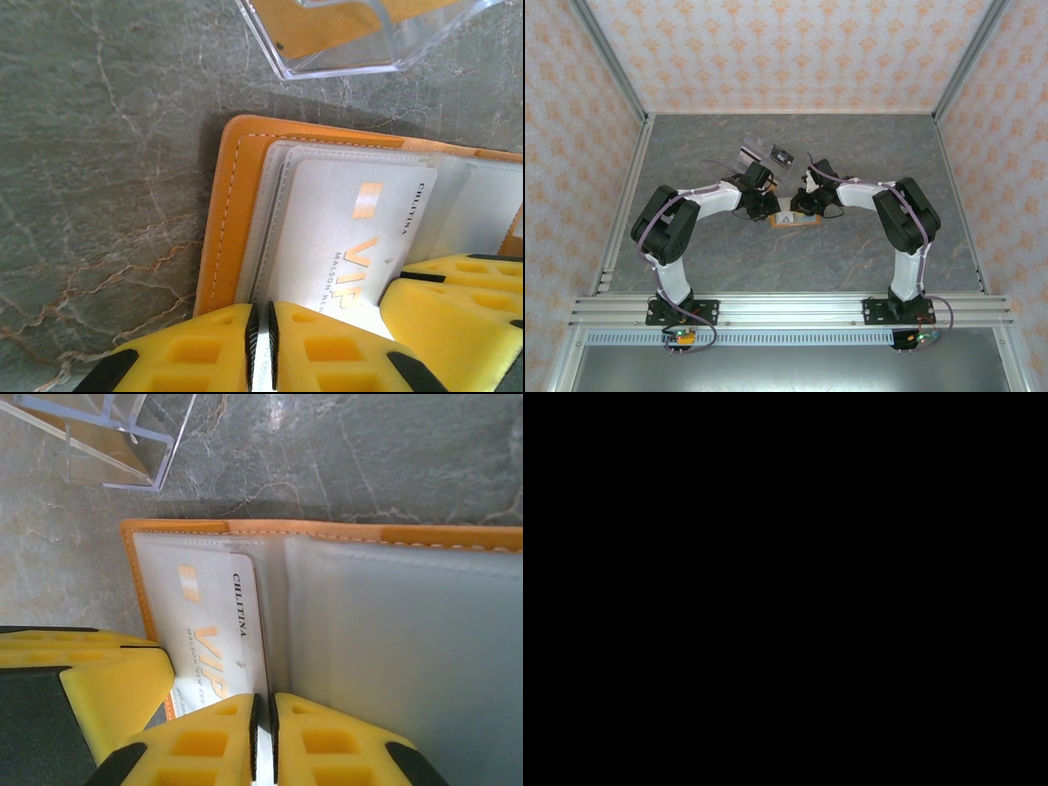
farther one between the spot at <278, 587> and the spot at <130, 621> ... the spot at <130, 621>
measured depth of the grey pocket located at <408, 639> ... 6.2 centimeters
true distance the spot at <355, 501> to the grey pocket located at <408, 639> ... 3.1 centimeters
